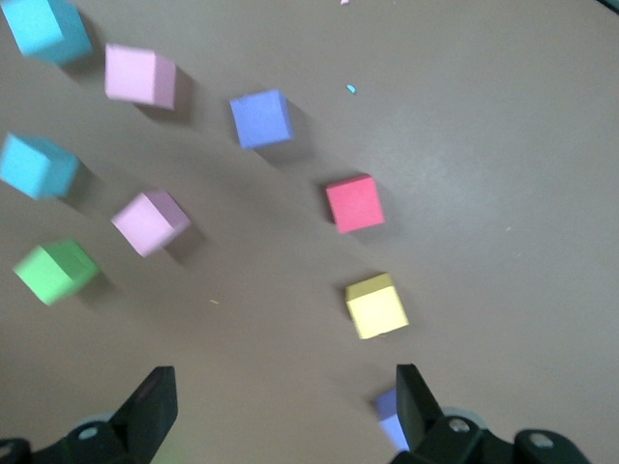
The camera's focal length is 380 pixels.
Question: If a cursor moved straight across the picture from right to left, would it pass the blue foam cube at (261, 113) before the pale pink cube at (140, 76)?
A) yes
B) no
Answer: A)

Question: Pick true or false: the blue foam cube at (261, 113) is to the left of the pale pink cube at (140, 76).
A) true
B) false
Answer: B)

